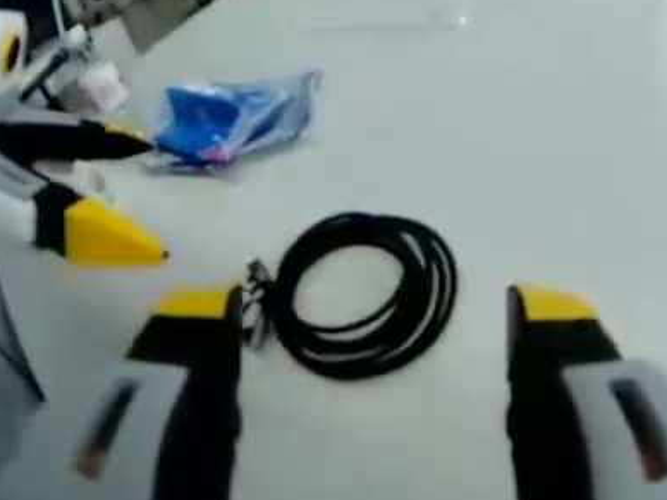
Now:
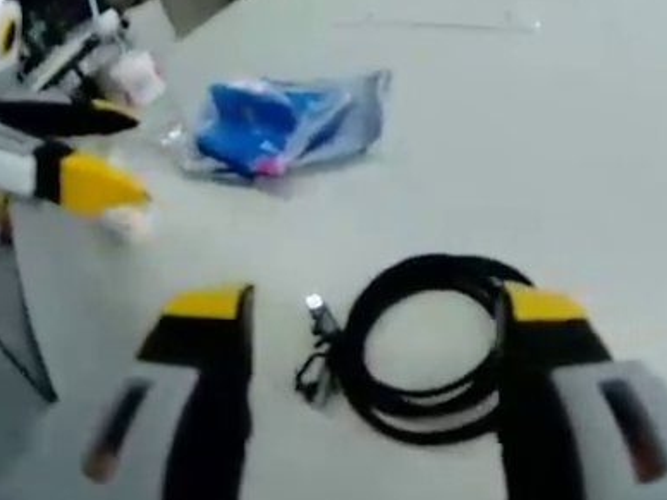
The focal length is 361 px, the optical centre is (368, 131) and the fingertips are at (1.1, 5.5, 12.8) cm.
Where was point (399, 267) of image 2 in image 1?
[321, 225]
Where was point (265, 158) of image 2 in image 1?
[214, 148]
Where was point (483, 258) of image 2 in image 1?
[395, 216]
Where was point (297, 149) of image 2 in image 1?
[240, 138]
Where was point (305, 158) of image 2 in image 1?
[247, 147]
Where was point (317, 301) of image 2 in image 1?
[253, 257]
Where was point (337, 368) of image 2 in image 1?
[271, 313]
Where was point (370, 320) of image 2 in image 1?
[299, 273]
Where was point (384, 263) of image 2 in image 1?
[308, 223]
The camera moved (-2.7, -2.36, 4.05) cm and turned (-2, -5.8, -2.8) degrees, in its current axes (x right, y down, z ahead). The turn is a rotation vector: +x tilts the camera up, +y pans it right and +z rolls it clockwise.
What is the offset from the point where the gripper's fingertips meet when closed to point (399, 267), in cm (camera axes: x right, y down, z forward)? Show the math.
Same point in image 1: (321, 225)
Lens distortion: too large to triangulate
Estimated depth ~ 19.5 cm
Right of the camera ~ 1.8 cm
Down from the camera ~ 7.7 cm
Offset = (right, down, depth) - fingertips = (1.8, 7.7, 19.5) - (1.1, 5.5, 12.8) = (0.7, 2.2, 6.7) cm
Between the fingers? no
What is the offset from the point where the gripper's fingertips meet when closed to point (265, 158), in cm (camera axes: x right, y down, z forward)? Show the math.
Same point in image 1: (214, 148)
Lens distortion: small
Corrected for the turn = (214, 148) rotated by (2, 5.8, 2.8) degrees = (255, 129)
Parallax in y = 129 - 158 = -29 px
Pixels from centre = 129 - 131 = -2 px
Depth = (focal length * move down - pixels from centre * move ahead) / parallax = (361 * (-2.36) - (-2) * 4.05) / (-29) = (-851.96 - (-8.1)) / (-29) = -843.86 / (-29) = 29.1 cm
Right of the camera ~ -8.5 cm
Down from the camera ~ 2.3 cm
Offset = (right, down, depth) - fingertips = (-8.5, 2.3, 29.1) - (1.1, 5.5, 12.8) = (-9.6, -3.2, 16.3) cm
Between the fingers? no
